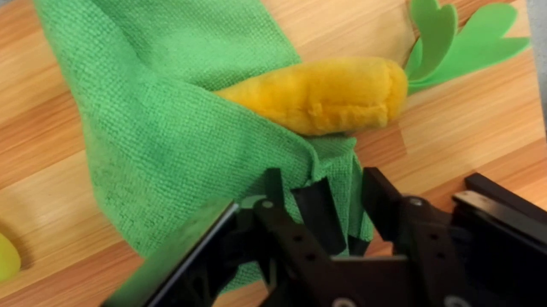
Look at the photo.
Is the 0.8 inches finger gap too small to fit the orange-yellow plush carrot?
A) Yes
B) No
A

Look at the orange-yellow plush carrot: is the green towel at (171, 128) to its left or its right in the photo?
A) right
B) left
B

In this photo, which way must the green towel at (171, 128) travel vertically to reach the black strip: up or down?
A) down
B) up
A

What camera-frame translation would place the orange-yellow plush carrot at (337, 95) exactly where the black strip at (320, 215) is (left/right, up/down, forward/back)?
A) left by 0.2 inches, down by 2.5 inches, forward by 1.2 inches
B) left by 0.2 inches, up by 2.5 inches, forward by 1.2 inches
A

